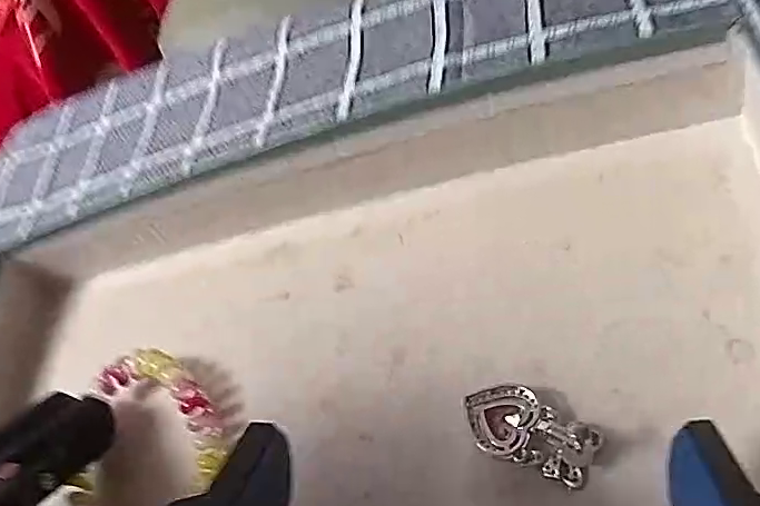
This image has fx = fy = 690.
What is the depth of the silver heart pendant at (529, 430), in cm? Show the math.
Physical span ≈ 3.3 cm
Opposite edges: (463, 402), (595, 459)
Span in the image = √((595 − 463)² + (459 − 402)²) = 144 px
Depth = focal length × physical span / span in the image = 690 × 3.3 / 144 = 15.8 cm
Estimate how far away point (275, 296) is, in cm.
20.7
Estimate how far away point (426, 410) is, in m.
0.169
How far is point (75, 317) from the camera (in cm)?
23.9
